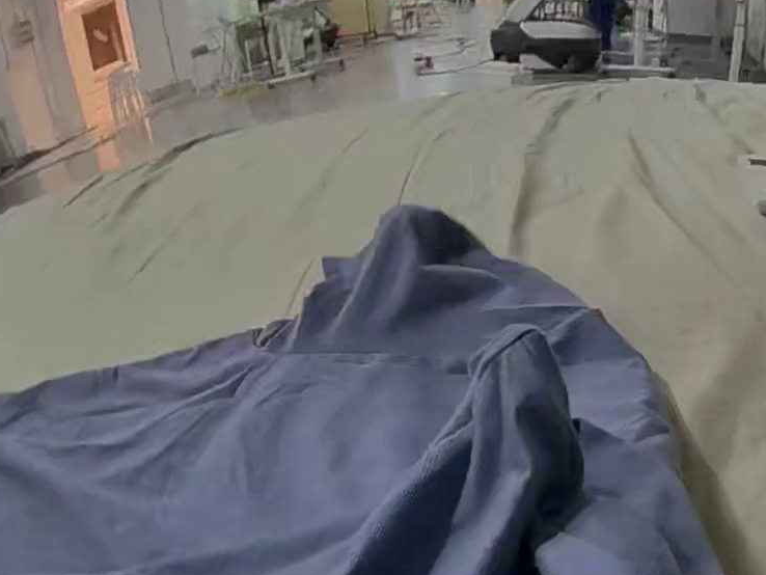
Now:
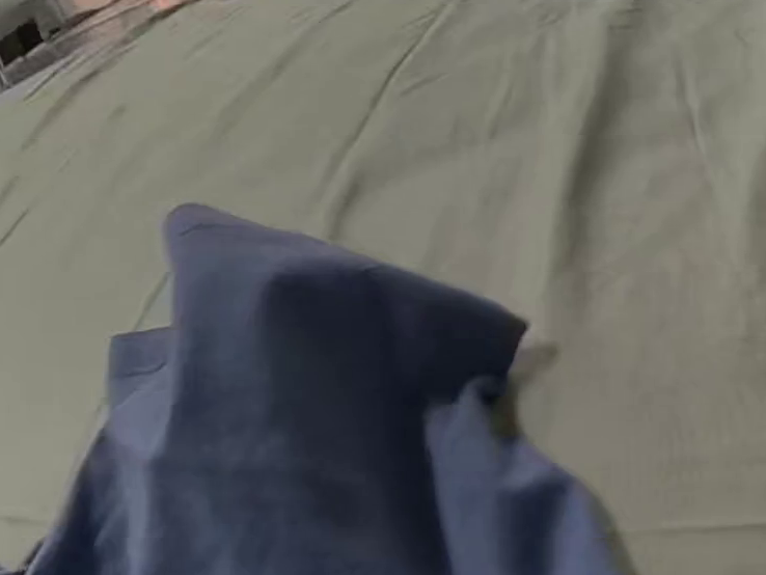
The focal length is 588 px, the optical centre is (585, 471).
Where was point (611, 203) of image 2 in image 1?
[535, 233]
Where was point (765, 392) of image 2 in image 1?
[605, 281]
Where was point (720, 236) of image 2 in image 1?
[586, 239]
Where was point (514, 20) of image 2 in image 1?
[469, 156]
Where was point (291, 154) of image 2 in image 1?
[362, 225]
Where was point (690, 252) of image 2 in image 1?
[572, 245]
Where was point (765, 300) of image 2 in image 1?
[605, 256]
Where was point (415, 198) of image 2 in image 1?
hidden
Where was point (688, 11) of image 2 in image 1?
[572, 143]
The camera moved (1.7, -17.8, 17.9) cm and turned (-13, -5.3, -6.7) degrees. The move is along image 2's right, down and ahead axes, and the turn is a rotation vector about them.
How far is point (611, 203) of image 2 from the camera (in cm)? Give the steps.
Match in image 1: (535, 233)
Lens distortion: too large to triangulate
Estimated depth ≈ 19.1 cm
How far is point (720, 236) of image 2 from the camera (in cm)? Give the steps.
Match in image 1: (586, 239)
Lens distortion: too large to triangulate
Estimated depth ≈ 18.2 cm
